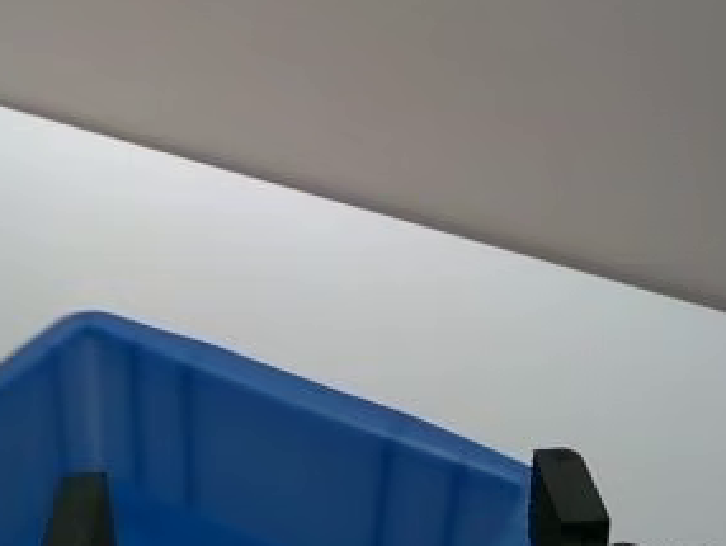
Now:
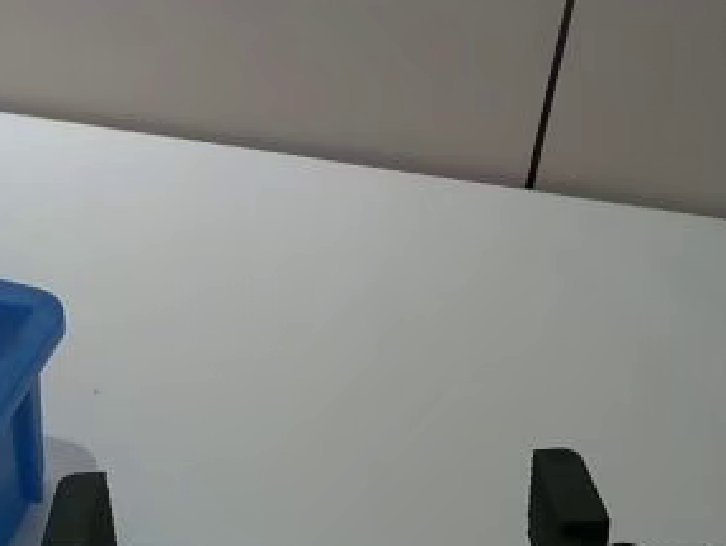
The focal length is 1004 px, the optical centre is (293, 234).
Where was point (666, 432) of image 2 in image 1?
out of view
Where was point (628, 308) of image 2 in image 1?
out of view
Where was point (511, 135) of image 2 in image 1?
out of view
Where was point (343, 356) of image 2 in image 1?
out of view
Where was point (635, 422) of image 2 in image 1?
out of view
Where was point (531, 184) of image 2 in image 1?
out of view
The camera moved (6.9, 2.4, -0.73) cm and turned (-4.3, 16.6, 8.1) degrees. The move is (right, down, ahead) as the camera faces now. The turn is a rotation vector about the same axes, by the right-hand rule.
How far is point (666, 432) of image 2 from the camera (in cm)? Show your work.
Same point in image 1: out of view, so can't triangulate
Estimated depth ≈ 38.7 cm
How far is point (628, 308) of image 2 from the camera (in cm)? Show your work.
Same point in image 1: out of view, so can't triangulate
Estimated depth ≈ 45.4 cm
